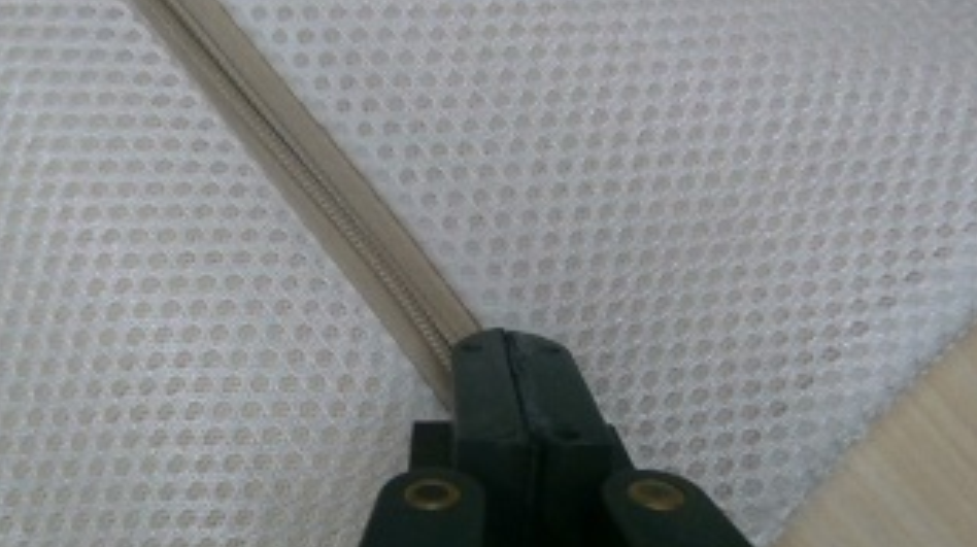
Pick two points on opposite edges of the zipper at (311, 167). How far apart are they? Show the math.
Physical size ≈ 1.3 cm
Edge pixels: (281, 191), (337, 147)
Size in the image = sqrt((337 - 281)^2 + (191 - 147)^2) = 71 px
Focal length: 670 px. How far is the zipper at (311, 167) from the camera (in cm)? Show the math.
Distance from the camera = focal length * physical size / size in the image = 670 * 1.3 / 71 = 12.3 cm
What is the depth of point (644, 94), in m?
0.124
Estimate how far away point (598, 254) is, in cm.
10.5
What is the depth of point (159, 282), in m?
0.105
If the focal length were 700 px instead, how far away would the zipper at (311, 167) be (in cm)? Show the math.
Distance from the camera = focal length * physical size / size in the image = 700 * 1.3 / 71 = 12.8 cm
